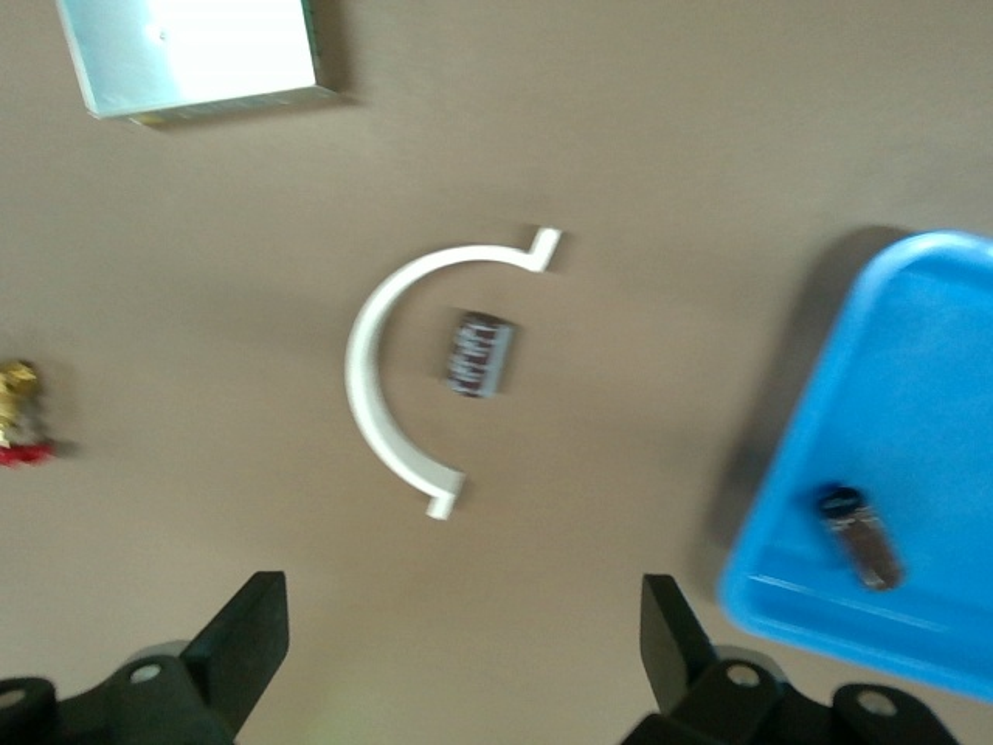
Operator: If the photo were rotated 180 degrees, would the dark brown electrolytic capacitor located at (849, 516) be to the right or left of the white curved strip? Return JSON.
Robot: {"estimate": "left"}
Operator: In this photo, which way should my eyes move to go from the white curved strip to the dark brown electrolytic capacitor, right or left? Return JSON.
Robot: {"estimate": "right"}
